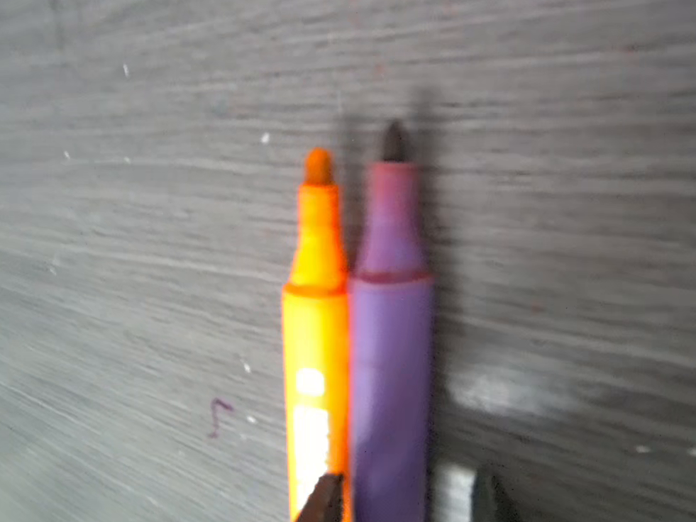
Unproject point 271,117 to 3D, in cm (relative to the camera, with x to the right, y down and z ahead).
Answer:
(-1.6, -3.0, 10.6)

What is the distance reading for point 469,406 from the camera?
9.4cm

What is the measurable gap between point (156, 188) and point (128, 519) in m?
0.124

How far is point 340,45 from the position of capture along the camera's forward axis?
9.2 centimetres

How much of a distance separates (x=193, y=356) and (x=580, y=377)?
104mm

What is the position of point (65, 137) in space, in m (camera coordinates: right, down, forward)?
(-0.086, -0.037, 0.159)

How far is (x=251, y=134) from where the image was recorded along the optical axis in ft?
0.362

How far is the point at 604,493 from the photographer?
0.081 meters

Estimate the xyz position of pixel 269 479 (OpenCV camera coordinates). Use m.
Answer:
(-0.020, 0.054, 0.135)

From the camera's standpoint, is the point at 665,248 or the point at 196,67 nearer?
the point at 665,248

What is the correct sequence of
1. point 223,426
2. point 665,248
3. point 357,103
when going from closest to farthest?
point 665,248, point 357,103, point 223,426

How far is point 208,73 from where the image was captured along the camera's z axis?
115 mm

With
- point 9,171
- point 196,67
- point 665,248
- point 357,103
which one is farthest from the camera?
point 9,171

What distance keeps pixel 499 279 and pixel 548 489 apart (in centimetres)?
3.9

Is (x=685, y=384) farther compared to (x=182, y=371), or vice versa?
(x=182, y=371)

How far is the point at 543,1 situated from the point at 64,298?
17.8 cm

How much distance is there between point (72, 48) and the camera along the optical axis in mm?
146

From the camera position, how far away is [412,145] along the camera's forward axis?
88mm

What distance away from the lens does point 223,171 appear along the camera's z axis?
0.118 metres

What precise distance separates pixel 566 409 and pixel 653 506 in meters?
0.020

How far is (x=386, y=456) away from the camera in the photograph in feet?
0.302

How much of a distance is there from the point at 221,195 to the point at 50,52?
0.081 meters

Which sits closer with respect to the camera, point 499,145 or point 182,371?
point 499,145
